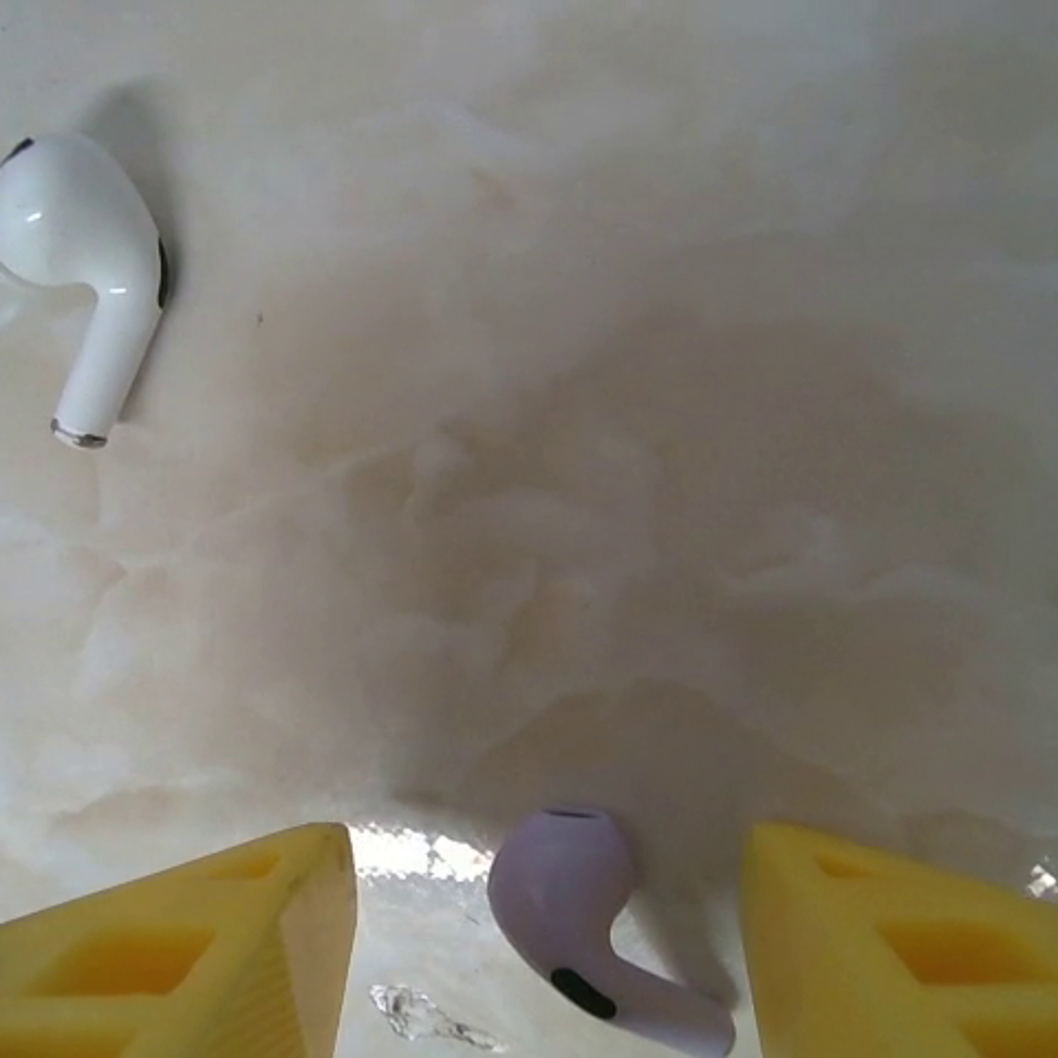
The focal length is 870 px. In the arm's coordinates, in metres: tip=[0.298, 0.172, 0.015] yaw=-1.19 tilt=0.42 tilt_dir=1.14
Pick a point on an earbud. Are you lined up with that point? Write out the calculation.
Earbud: at (565, 869)
Going straight down, the gripper lands at: (548, 865)
Error right in the image: about 0.003 m
Error up in the image: about 0.001 m
Image right, in the arm's axes = (cos(yaw), sin(yaw)) = (cos(-1.19), sin(-1.19)) = (0.372, -0.928)
Image up, in the arm's axes = (-sin(yaw), cos(yaw)) = (0.928, 0.372)
Move = error right * image right + error up * image up = 0.003 * (0.372, -0.928) + 0.001 * (0.928, 0.372) = (0.002, -0.002) m
Target = tip + move = (0.298, 0.172) + (0.002, -0.002) = (0.300, 0.170) m
Length of the move = sqrt(0.002^2 + (-0.002)^2) = 0.003 m
Lined up (within 0.02 m)? 0.003 < 0.02, so yes
